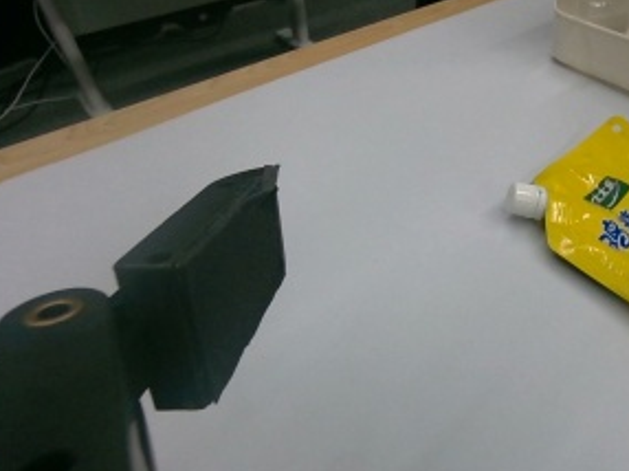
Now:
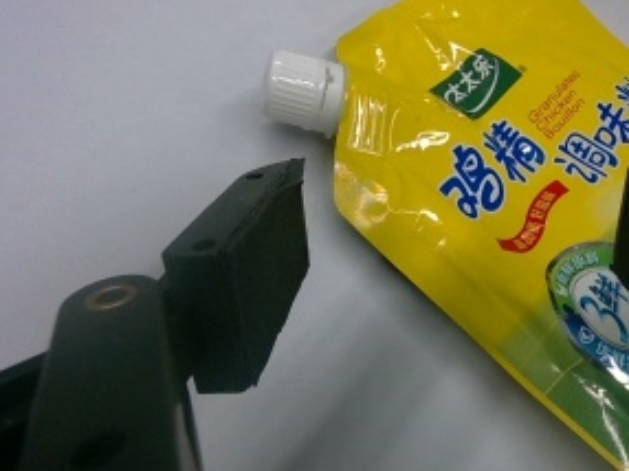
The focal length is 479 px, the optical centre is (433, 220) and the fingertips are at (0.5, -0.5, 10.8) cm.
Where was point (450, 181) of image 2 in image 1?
[603, 235]
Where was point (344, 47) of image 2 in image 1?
[538, 180]
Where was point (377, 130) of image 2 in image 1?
[563, 215]
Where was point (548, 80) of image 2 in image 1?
out of view
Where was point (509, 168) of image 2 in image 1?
out of view
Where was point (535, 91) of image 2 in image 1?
out of view
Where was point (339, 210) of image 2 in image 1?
[551, 247]
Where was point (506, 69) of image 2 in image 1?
[623, 184]
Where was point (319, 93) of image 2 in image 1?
[536, 199]
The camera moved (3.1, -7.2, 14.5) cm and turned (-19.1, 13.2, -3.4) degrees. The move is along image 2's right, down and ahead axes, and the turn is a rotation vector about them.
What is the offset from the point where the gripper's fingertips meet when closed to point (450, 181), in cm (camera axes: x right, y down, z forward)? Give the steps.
In image 1: (603, 235)
Lens distortion: small
With the camera's turn undone = (603, 235) rotated by (19.1, -13.2, 3.4) degrees = (493, 81)
Shift in y = 81 − 181 = -100 px
Pixels from centre = 81 − 220 = -139 px
Depth = (focal length × move down − pixels from centre × move ahead) ÷ shift = (479 × (-7.2) − (-139) × 14.5) ÷ (-100) = (-3448.8 − (-2015.5)) ÷ (-100) = -1433.3 ÷ (-100) = 14.3 cm
Right of the camera = (x − centre x) × depth ÷ focal length = (450 − 433) × 14.3 ÷ 479 = 0.5 cm
Down from the camera = (y − centre y) × depth ÷ focal length = (181 − 220) × 14.3 ÷ 479 = -1.2 cm
Offset = (right, down, depth) − fingertips = (0.5, -1.2, 14.3) − (0.5, -0.5, 10.8) = (0.0, -0.7, 3.5) cm
Between the fingers? no
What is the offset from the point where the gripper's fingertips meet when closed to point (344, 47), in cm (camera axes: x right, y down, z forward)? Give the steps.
In image 1: (538, 180)
Lens distortion: small
With the camera's turn undone = (538, 180) rotated by (19.1, -13.2, 3.4) degrees = (436, 14)
Shift in x = 436 − 344 = 92 px
Pixels from centre = 436 − 433 = 3 px
Depth = (focal length × move right − pixels from centre × move ahead) ÷ shift = (479 × 3.1 − 3 × 14.5) ÷ 92 = (1484.9 − 43.5) ÷ 92 = 1441.4 ÷ 92 = 15.7 cm
Right of the camera = (x − centre x) × depth ÷ focal length = (344 − 433) × 15.7 ÷ 479 = -2.9 cm
Down from the camera = (y − centre y) × depth ÷ focal length = (47 − 220) × 15.7 ÷ 479 = -5.7 cm
Offset = (right, down, depth) − fingertips = (-2.9, -5.7, 15.7) − (0.5, -0.5, 10.8) = (-3.4, -5.2, 4.9) cm
Between the fingers? no
